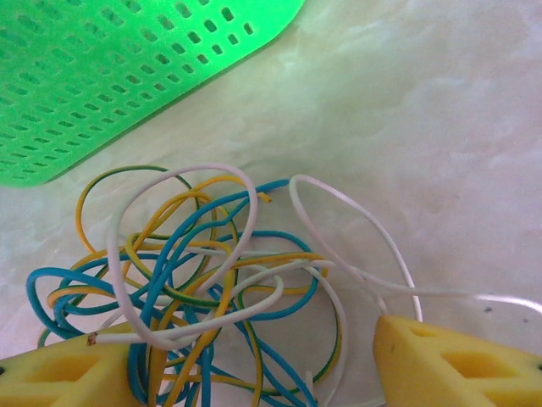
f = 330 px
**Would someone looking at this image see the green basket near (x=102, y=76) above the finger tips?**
yes

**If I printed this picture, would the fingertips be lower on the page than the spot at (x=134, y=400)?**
no

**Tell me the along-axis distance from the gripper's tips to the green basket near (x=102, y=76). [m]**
0.061 metres

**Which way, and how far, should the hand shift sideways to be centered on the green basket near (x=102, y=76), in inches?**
left 2.4 inches

